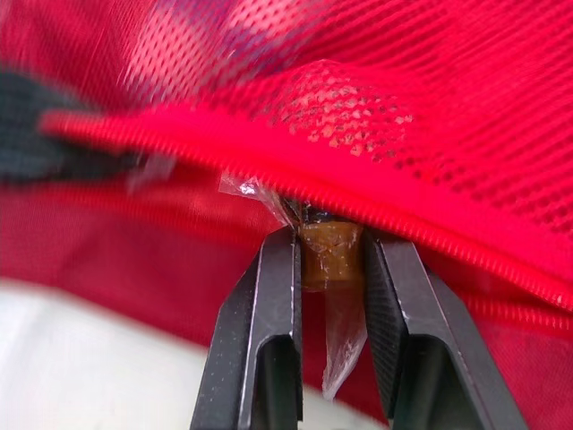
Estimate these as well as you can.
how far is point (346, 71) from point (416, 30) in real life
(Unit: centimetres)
2.8 centimetres

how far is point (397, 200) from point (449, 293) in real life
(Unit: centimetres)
2.3 centimetres

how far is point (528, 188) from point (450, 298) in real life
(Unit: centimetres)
4.2 centimetres

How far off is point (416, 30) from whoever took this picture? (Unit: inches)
4.3 inches

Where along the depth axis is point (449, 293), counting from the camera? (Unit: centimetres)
6.6 centimetres

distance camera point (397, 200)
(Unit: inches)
3.1 inches

